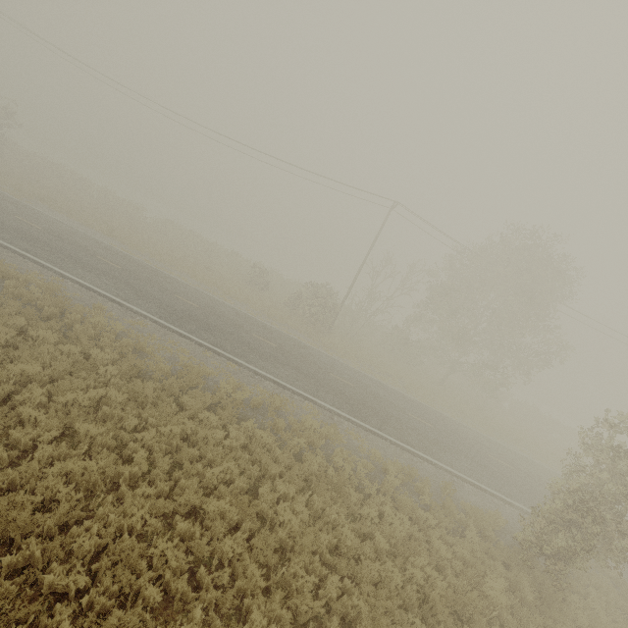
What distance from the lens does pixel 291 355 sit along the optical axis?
17.8 m

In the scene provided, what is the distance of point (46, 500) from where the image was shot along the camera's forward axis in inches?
232

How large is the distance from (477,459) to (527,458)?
23.5ft

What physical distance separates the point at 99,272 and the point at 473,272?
2745 cm

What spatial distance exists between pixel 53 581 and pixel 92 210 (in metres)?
30.6

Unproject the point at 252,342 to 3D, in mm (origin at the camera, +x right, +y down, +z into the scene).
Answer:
(-3293, 1554, 16859)

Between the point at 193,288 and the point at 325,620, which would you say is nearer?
the point at 325,620

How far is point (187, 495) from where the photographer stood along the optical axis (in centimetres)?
698

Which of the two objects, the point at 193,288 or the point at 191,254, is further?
the point at 191,254

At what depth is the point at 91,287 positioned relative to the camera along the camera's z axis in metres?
14.4

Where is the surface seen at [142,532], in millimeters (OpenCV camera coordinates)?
(-3404, 4340, 6242)

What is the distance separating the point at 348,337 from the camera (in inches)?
1110

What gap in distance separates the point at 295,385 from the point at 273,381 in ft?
3.78

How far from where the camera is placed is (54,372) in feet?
28.7

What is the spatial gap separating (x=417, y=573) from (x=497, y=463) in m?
12.0

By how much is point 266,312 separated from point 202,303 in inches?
237

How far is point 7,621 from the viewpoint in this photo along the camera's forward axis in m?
4.47

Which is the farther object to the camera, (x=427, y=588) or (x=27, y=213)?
(x=27, y=213)

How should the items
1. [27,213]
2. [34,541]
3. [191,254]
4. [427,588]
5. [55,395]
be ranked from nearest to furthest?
[34,541] → [427,588] → [55,395] → [27,213] → [191,254]

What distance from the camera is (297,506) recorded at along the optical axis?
8.32m

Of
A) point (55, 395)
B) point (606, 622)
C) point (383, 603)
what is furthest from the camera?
point (606, 622)

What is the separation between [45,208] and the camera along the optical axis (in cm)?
2294
